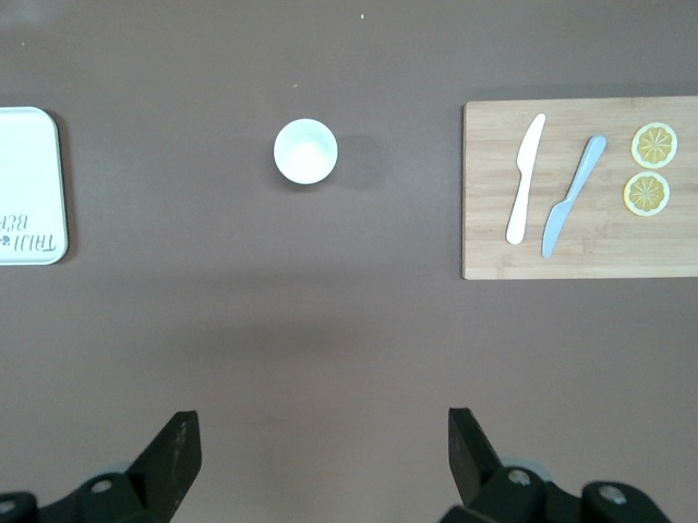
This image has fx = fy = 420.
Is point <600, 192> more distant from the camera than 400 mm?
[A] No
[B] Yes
[B] Yes
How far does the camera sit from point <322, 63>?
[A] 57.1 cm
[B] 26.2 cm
[A] 57.1 cm
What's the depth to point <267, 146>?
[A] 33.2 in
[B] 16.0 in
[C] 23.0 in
[C] 23.0 in
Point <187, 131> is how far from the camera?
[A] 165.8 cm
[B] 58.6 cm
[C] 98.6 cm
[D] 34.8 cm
[B] 58.6 cm
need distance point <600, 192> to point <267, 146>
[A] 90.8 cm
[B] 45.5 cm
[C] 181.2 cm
[B] 45.5 cm
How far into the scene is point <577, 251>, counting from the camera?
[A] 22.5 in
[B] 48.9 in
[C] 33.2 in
[A] 22.5 in
